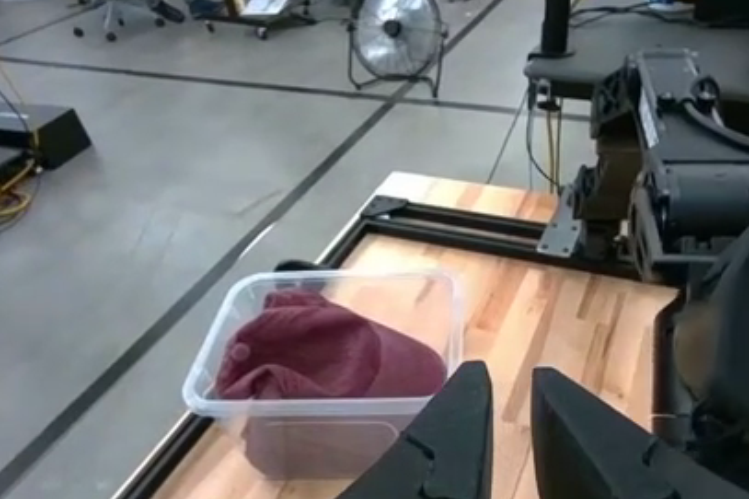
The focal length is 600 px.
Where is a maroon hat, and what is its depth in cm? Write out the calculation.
Pixel: (311, 352)
Edge pixels: (227, 344), (424, 344)
Size in the image = 424 - 227 = 197 px
Actual size ≈ 19.7 cm
Depth = focal length · actual size / size in the image = 600 · 19.7 / 197 = 60.0 cm
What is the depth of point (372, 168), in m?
2.812
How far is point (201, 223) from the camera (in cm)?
256.6
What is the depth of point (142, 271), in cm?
235.6
